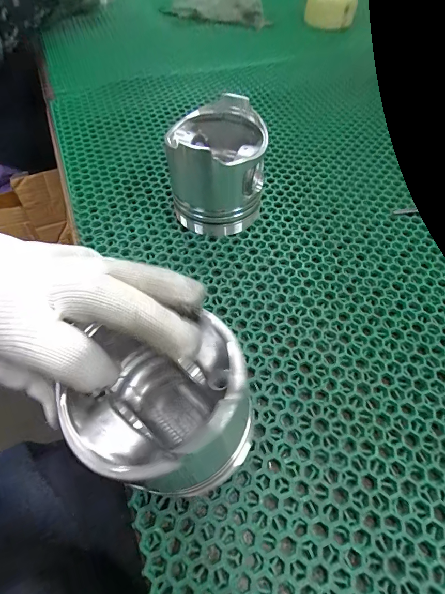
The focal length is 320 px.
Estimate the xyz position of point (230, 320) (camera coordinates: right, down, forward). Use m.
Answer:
(0.007, 0.020, 0.270)

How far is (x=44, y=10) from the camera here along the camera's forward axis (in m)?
0.586

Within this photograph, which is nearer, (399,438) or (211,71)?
(399,438)

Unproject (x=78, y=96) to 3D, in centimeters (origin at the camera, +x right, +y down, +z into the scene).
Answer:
(-20.6, -28.4, 47.8)

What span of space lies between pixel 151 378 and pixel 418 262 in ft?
0.872

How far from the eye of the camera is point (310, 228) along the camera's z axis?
0.332 meters

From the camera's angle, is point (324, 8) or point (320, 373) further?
point (324, 8)

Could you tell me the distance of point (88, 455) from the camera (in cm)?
13.5

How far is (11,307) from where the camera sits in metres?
0.146

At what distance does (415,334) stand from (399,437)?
0.290 feet

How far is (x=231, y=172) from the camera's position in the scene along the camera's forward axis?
0.276 metres

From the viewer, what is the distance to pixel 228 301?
28.2 cm

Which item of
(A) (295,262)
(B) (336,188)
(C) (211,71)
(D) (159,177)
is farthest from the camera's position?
(C) (211,71)

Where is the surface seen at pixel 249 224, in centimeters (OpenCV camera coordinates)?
(2.8, -7.4, 33.7)

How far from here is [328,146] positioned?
1.648 ft

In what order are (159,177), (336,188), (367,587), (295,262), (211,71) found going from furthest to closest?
(211,71), (336,188), (159,177), (295,262), (367,587)

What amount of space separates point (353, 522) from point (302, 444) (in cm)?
5.1

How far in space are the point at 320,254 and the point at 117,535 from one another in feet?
1.102

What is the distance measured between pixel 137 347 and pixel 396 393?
0.617 feet

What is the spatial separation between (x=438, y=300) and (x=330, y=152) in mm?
303

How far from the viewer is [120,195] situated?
363 mm

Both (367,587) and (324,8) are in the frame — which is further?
(324,8)

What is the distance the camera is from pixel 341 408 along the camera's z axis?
22.7 centimetres
